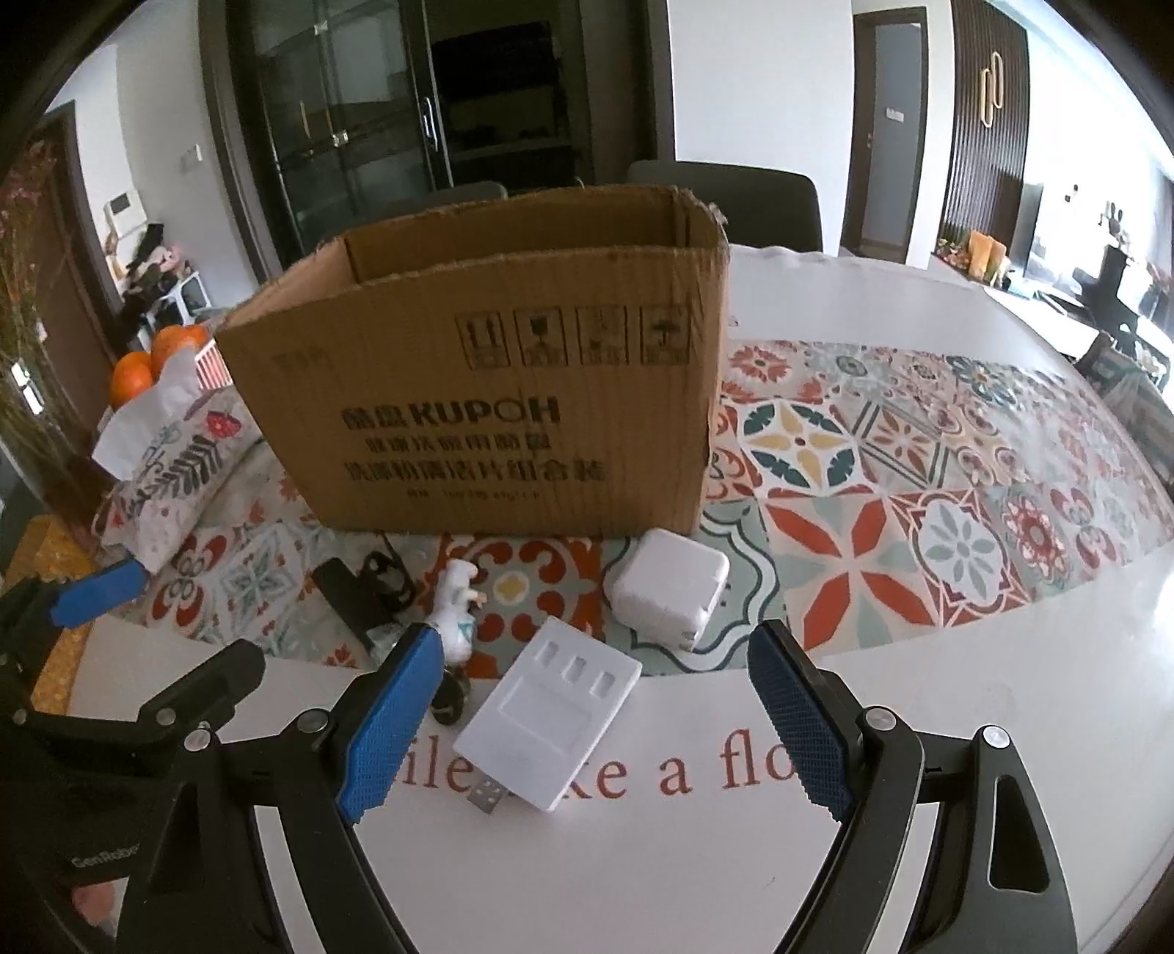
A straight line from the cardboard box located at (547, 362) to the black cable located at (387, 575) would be 13.7 cm long.
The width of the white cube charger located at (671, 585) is 4.3 cm.
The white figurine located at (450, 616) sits 19.1 cm from the camera.
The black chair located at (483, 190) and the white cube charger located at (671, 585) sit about 67.0 cm from each other.
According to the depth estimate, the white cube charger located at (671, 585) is 18.8 cm from the camera.
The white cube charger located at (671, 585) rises 2.9 cm from the table.
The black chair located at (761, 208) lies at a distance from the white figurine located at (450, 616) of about 82.3 cm.
